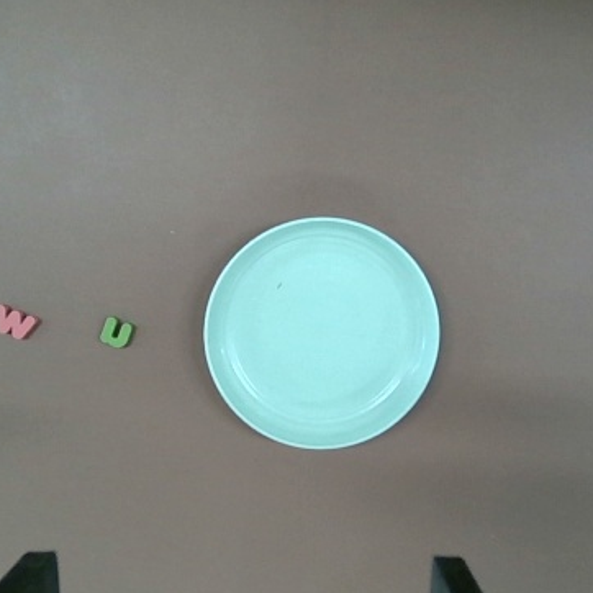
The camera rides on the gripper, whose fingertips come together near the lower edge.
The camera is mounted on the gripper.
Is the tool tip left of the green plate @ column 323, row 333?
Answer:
yes
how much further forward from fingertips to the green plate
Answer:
397 millimeters
